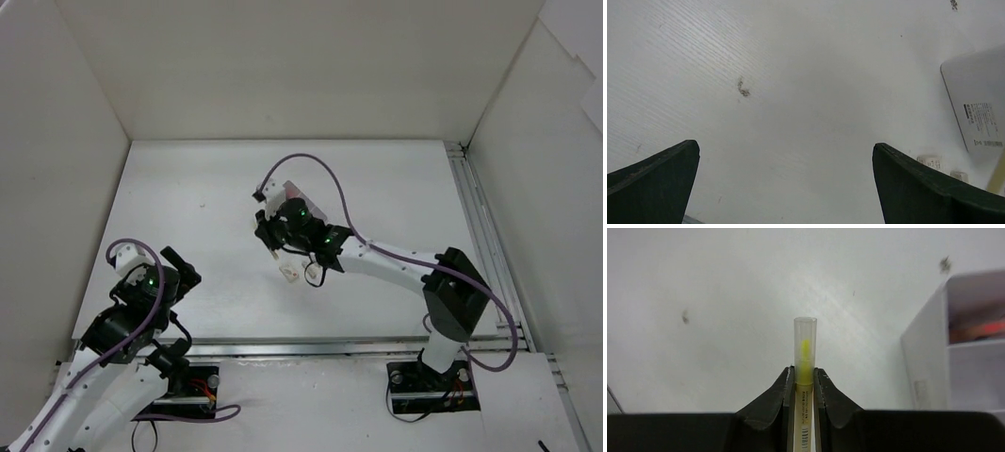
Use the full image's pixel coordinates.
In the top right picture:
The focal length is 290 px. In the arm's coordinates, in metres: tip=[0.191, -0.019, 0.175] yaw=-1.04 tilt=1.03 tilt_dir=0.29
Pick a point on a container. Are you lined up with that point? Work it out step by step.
Container: at (989, 95)
Where the gripper would land if it went straight down: (732, 145)
Offset right in the picture ~ 0.311 m
Offset up in the picture ~ 0.063 m
Picture right, in the arm's axes = (cos(yaw), sin(yaw)) = (cos(-1.04), sin(-1.04)) = (0.506, -0.862)
Picture up, in the arm's axes = (-sin(yaw), cos(yaw)) = (0.862, 0.506)
Move = offset right * picture right + offset up * picture up = 0.311 * (0.506, -0.862) + 0.063 * (0.862, 0.506) = (0.212, -0.236) m
Goal = tip + move = (0.191, -0.019) + (0.212, -0.236) = (0.403, -0.255) m
Distance to move = sqrt(0.212**2 + (-0.236)**2) = 0.317 m
Lined up (within 0.02 m)? 0.317 >= 0.02, so no
